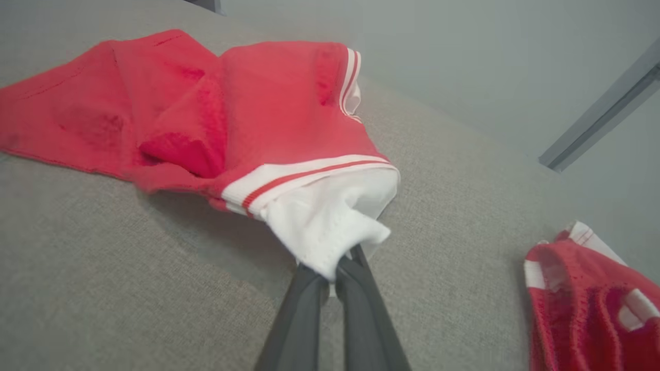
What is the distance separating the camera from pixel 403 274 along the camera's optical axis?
0.166 m

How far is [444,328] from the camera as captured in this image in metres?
0.150

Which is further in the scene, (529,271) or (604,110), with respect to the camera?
(604,110)

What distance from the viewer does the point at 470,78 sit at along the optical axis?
521 millimetres

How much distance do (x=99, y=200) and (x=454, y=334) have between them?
237mm

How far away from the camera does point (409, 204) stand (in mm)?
206

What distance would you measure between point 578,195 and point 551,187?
4.6 cm

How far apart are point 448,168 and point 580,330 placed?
0.154 metres

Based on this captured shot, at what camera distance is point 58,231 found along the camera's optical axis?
0.146 metres

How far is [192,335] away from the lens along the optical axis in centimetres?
12.6

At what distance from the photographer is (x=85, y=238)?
5.73 inches

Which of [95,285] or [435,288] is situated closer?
[95,285]

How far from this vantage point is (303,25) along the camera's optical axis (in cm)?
62.0

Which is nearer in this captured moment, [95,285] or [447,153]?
[95,285]

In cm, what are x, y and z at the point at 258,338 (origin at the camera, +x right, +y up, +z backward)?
(-3.6, -7.9, -12.9)

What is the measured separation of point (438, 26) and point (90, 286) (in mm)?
624

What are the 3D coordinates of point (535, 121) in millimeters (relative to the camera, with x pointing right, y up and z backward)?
(429, 130, -512)

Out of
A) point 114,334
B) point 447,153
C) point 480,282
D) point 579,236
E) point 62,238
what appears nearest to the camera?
point 114,334

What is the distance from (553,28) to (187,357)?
25.70 inches

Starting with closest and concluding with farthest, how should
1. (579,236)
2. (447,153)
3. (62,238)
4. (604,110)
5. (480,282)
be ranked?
(62,238) → (480,282) → (579,236) → (447,153) → (604,110)

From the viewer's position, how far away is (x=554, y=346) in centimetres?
15.0

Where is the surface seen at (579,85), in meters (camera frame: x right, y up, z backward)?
(0.462, 0.184, -0.446)

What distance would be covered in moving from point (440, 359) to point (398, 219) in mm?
90
